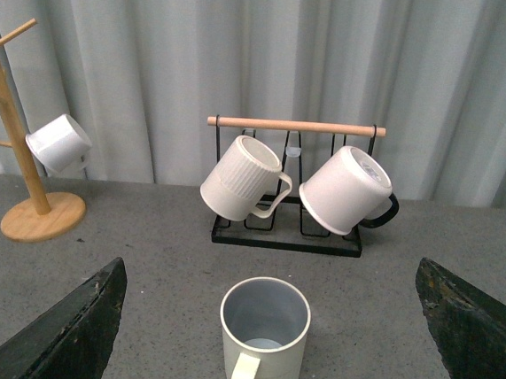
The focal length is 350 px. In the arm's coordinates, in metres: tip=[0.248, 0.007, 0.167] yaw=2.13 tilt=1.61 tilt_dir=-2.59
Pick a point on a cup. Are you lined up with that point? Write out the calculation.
Cup: pixel (265, 334)
Going straight down, the gripper lands: below the image
Gap right in the image: about 0.019 m
Gap up in the image: about 0.196 m
Image right, in the arm's axes = (cos(yaw), sin(yaw)) = (cos(2.13), sin(2.13)) = (-0.531, 0.848)
Image up, in the arm's axes = (-sin(yaw), cos(yaw)) = (-0.848, -0.531)
Move = gap right * image right + gap up * image up = 0.019 * (-0.531, 0.848) + 0.196 * (-0.848, -0.531) = (-0.176, -0.088) m
Goal = tip + move = (0.248, 0.007) + (-0.176, -0.088) = (0.072, -0.081) m
Distance to move = sqrt((-0.176)^2 + (-0.088)^2) = 0.197 m
Lined up (within 0.02 m)? 0.197 >= 0.02, so no
